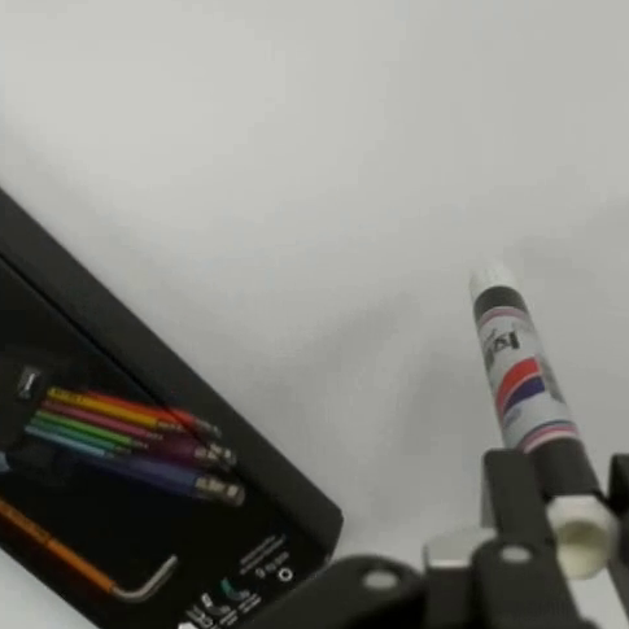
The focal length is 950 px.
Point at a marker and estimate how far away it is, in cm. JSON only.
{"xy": [540, 431], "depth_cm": 18.2}
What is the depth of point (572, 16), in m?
0.308
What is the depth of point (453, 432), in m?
0.371
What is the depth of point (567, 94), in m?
0.318
